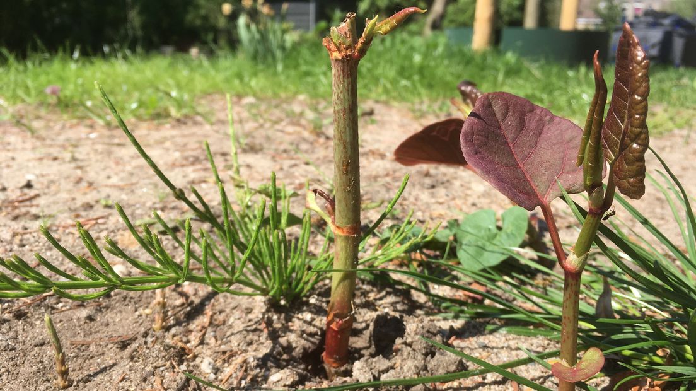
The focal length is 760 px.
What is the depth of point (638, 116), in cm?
29.6
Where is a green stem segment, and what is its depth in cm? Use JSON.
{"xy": [347, 174], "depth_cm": 39.0}
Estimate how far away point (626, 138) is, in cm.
30.3
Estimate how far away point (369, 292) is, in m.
0.550
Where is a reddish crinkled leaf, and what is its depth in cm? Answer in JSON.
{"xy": [628, 116], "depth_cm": 30.0}
